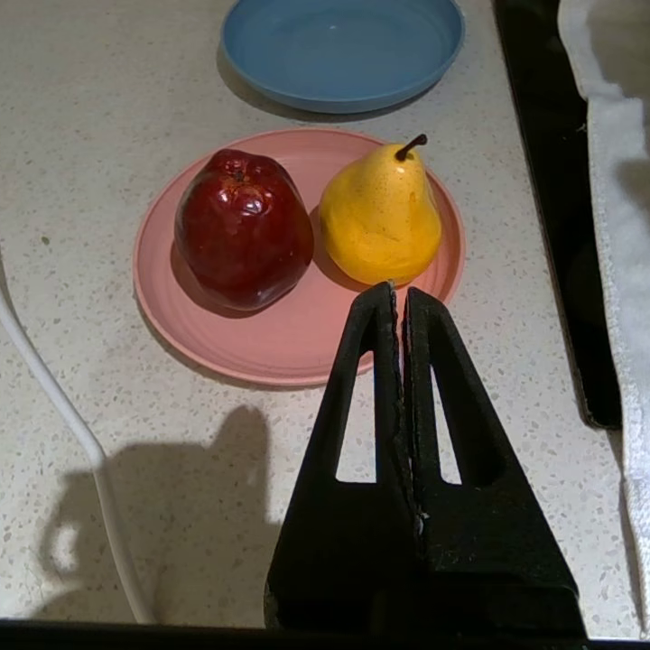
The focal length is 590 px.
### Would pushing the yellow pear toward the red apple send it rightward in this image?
no

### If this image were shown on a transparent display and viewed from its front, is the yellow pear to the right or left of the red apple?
right

